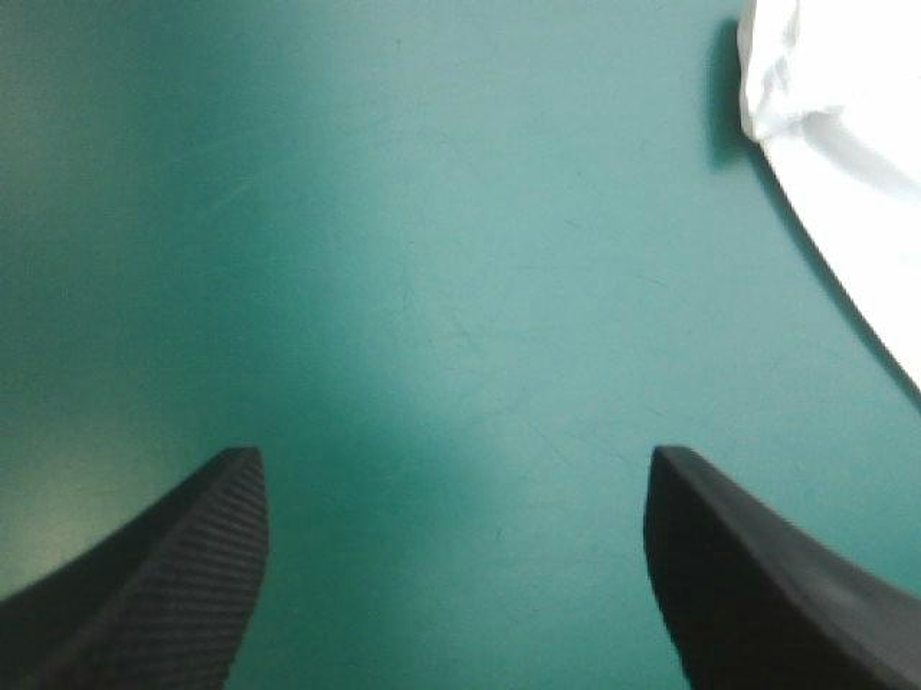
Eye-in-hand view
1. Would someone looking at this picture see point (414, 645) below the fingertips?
Yes.
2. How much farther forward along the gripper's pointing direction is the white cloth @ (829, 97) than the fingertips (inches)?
8.3 in forward.
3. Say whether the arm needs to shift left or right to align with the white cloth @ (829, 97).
Right, I think.
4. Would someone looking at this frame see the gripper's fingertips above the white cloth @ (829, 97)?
No.
